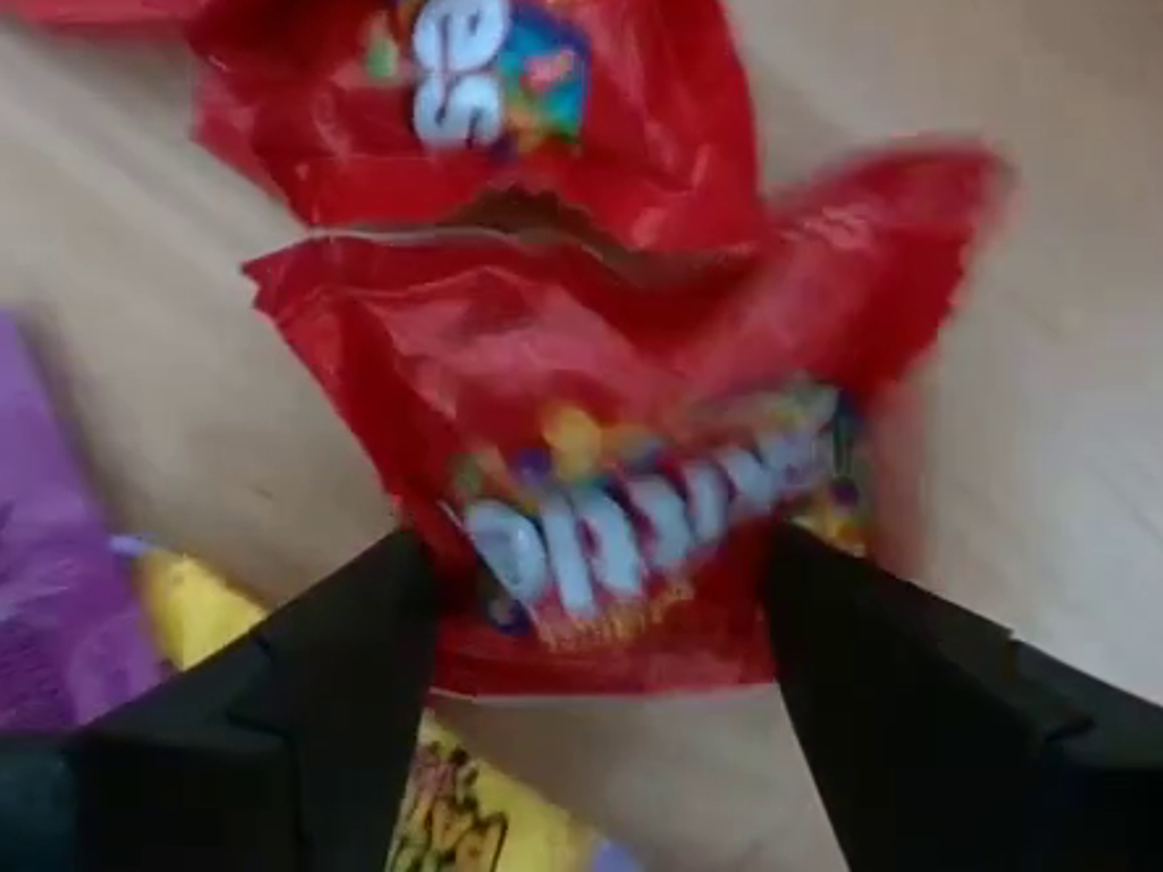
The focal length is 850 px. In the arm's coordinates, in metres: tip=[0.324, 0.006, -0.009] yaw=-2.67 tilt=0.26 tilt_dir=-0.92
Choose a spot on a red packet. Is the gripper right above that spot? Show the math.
Red packet: pixel (637, 498)
Spot straight below the gripper: (598, 551)
Error right in the picture: about 0.003 m
Error up in the picture: about 0.012 m
Picture right, in the arm's axes = (cos(yaw), sin(yaw)) = (cos(-2.67), sin(-2.67)) = (-0.891, -0.454)
Picture up, in the arm's axes = (-sin(yaw), cos(yaw)) = (0.454, -0.891)
Move = error right * picture right + error up * picture up = 0.003 * (-0.891, -0.454) + 0.012 * (0.454, -0.891) = (0.003, -0.012) m
Goal = tip + move = (0.324, 0.006) + (0.003, -0.012) = (0.327, -0.006) m
Length of the move = sqrt(0.003^2 + (-0.012)^2) = 0.012 m
Lined up (within 0.02 m)? 0.012 < 0.02, so yes
